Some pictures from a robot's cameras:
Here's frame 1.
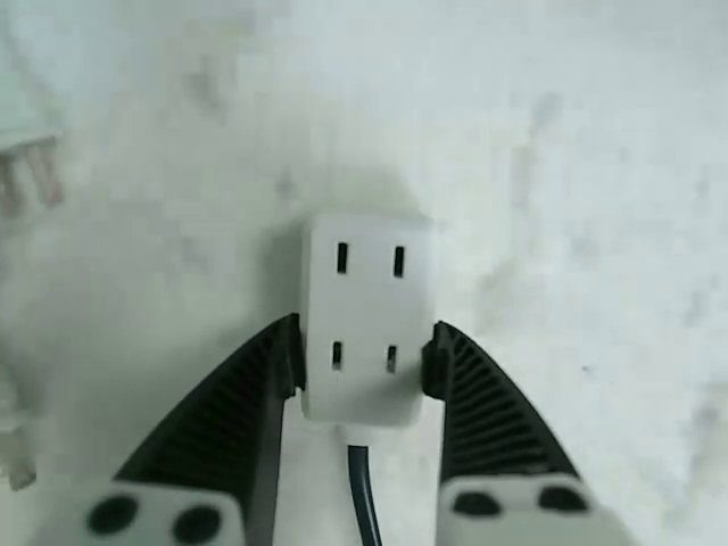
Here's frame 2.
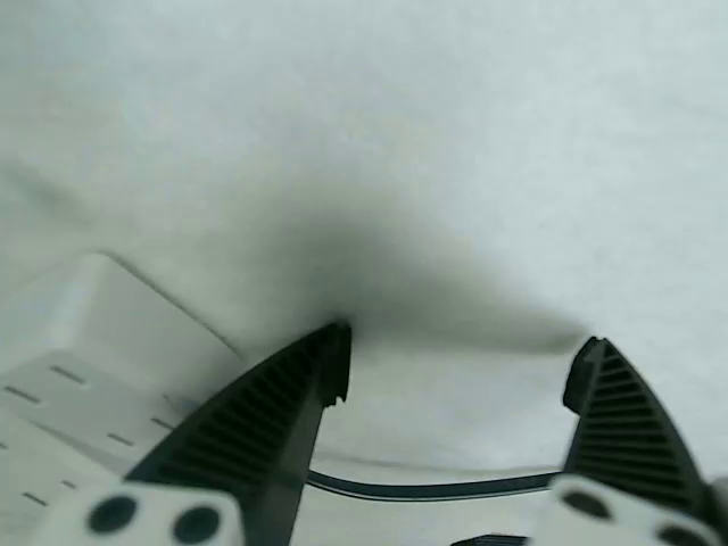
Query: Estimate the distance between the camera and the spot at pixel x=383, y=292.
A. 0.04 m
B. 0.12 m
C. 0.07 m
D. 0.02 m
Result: B. 0.12 m
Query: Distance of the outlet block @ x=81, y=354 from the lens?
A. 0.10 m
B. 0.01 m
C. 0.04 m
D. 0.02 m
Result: A. 0.10 m
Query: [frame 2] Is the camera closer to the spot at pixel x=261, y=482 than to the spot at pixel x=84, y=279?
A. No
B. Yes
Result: B. Yes
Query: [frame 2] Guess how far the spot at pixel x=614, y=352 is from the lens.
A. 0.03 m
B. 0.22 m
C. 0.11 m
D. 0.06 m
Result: C. 0.11 m
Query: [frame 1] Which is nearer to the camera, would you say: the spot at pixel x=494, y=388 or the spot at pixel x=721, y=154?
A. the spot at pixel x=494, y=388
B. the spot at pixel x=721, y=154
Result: A. the spot at pixel x=494, y=388
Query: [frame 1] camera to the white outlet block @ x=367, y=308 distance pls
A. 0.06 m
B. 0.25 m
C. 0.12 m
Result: C. 0.12 m
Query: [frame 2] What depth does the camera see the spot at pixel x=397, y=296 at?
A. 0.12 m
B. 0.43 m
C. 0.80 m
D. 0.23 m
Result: A. 0.12 m
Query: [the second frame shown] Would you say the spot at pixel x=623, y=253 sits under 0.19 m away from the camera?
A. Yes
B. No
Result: A. Yes
